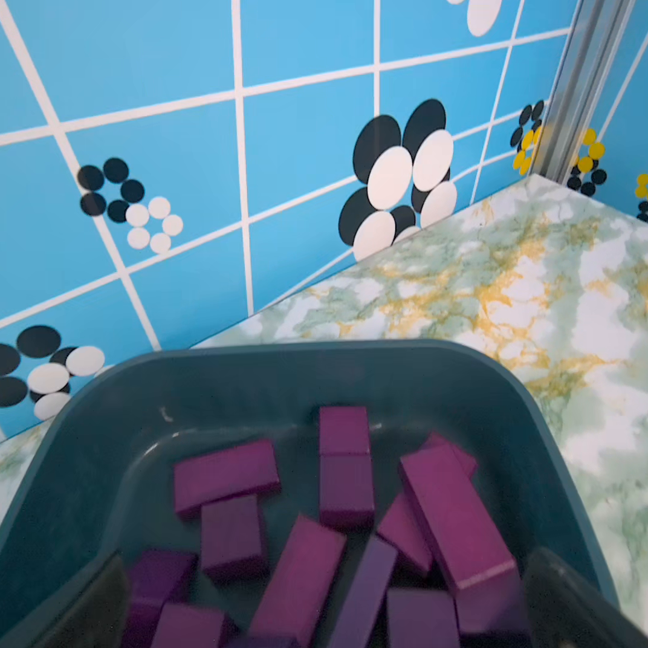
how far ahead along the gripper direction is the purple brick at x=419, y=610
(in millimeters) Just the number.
44
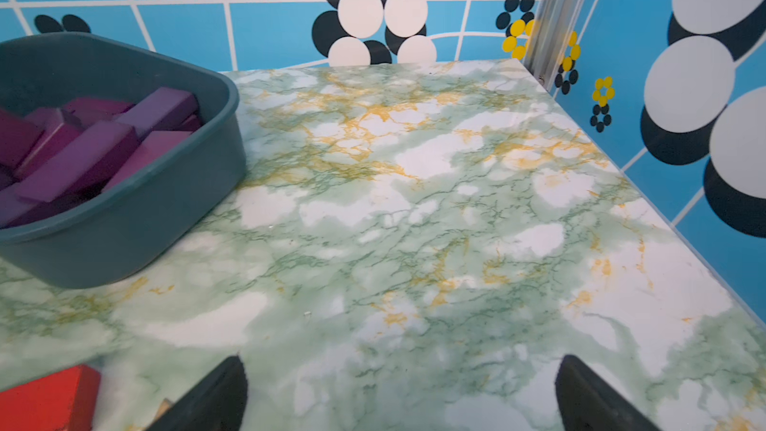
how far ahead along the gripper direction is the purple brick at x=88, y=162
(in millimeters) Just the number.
119
